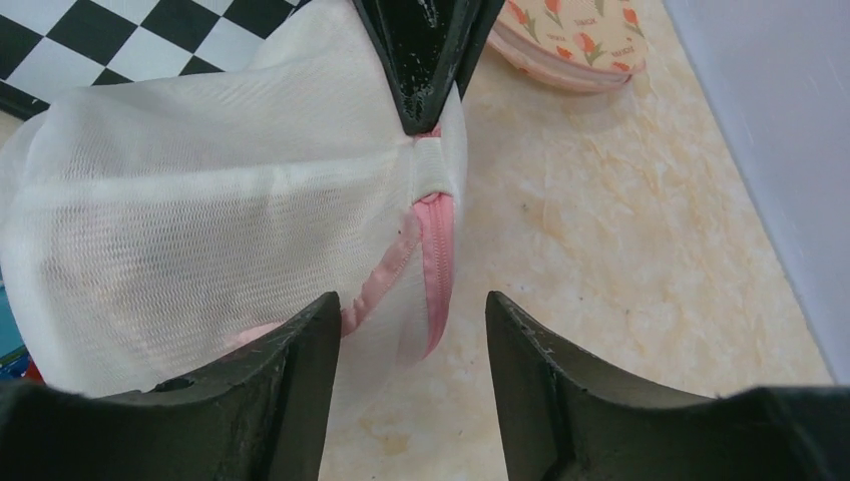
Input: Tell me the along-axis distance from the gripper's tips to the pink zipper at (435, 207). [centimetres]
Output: about 1.4 cm
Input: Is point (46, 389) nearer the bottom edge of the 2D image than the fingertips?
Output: yes
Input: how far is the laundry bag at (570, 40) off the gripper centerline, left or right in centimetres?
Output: right by 13.1 cm
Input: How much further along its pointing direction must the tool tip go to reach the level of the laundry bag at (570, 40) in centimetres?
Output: about 29.4 cm
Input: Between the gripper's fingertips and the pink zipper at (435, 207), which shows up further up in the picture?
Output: the pink zipper at (435, 207)
